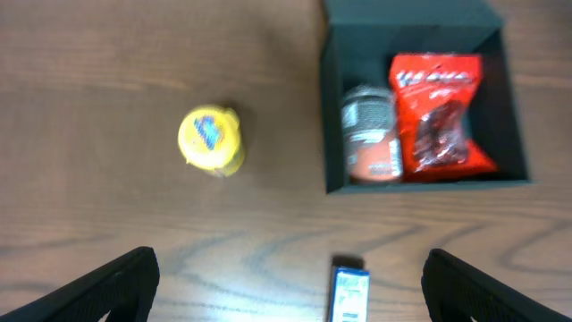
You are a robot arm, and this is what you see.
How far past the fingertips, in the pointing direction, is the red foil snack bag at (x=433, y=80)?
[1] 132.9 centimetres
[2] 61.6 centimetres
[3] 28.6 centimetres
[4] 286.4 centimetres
[3]

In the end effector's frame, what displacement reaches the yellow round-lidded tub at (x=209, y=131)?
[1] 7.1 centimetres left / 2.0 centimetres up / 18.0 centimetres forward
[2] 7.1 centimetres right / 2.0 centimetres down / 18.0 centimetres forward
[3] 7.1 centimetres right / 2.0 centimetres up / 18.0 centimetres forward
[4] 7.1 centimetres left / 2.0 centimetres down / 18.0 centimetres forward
[4]

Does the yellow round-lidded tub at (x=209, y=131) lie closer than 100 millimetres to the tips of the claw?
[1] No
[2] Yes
[1]

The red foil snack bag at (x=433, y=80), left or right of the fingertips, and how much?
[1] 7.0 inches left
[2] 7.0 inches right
[2]

